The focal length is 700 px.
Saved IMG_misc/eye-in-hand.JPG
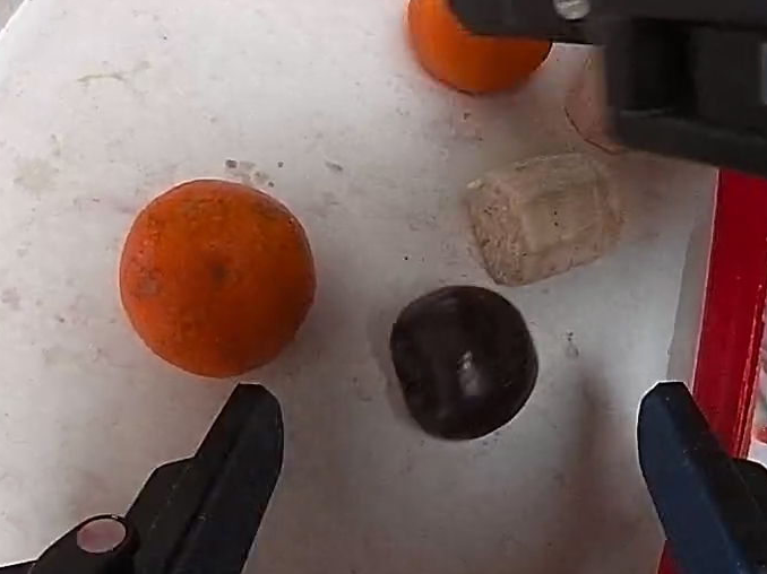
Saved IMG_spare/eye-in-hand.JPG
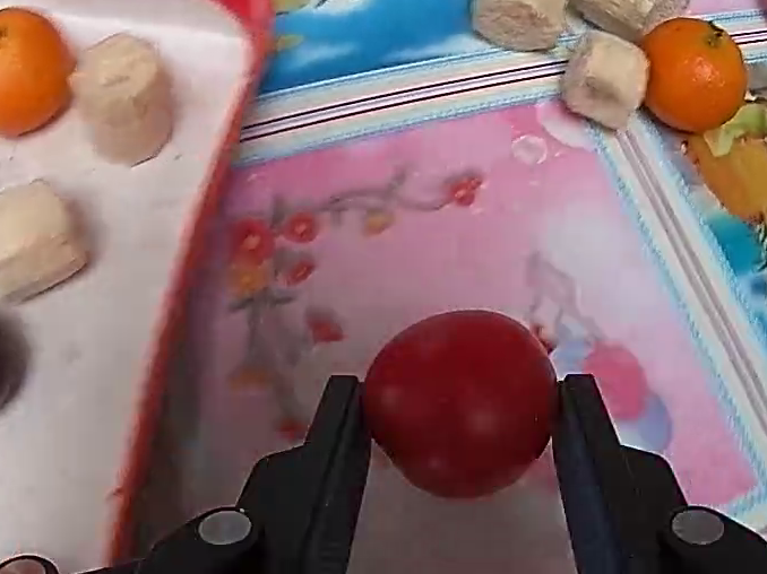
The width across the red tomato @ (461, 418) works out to 1.2 inches.
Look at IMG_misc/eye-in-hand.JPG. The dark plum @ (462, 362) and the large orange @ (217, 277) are 1.8 inches apart.
